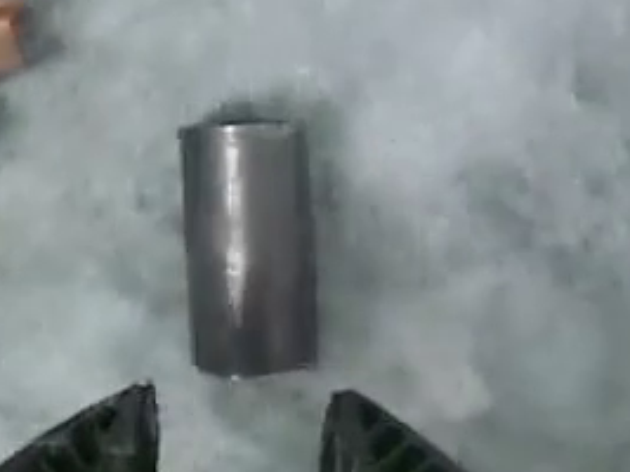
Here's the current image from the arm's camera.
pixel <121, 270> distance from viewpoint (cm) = 15.2
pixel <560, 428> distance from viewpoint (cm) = 16.4
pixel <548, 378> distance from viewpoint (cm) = 16.3
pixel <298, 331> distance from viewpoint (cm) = 14.2
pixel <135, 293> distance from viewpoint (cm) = 15.2
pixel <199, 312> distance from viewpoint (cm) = 14.2
